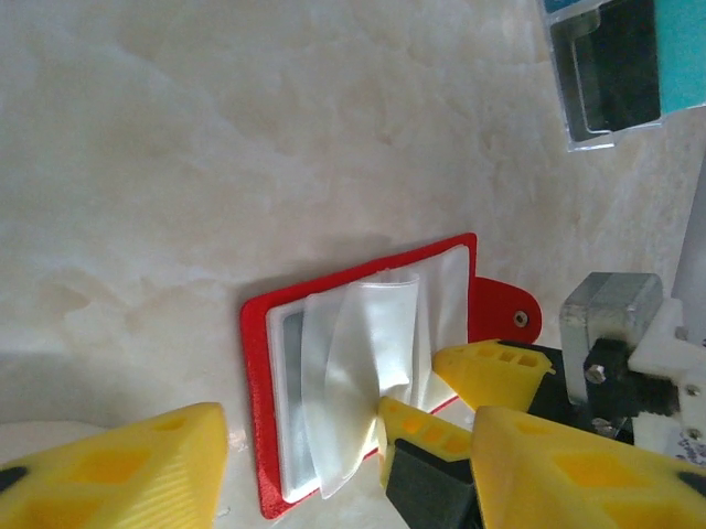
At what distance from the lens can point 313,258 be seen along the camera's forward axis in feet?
0.618

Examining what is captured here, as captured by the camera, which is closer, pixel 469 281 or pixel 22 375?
pixel 22 375

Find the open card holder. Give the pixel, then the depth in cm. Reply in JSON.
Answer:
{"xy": [289, 375], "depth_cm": 18.0}

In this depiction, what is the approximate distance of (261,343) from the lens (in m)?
0.173

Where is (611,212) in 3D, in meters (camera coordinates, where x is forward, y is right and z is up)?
(0.411, 0.254, 0.054)

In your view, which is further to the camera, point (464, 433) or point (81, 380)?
point (464, 433)

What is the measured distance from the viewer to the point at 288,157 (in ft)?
0.565

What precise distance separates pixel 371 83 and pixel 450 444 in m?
0.159

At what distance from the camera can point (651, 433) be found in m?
0.145

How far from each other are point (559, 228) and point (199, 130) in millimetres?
294

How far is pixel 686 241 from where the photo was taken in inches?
24.58

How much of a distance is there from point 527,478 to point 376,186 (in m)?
0.157

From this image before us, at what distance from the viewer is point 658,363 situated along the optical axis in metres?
0.134

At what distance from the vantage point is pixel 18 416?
0.126 metres

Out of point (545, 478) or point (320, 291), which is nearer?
point (545, 478)

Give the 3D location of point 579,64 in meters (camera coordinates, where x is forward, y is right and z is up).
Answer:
(0.288, 0.157, 0.137)

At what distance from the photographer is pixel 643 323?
0.465 feet

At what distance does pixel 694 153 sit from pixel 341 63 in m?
0.616
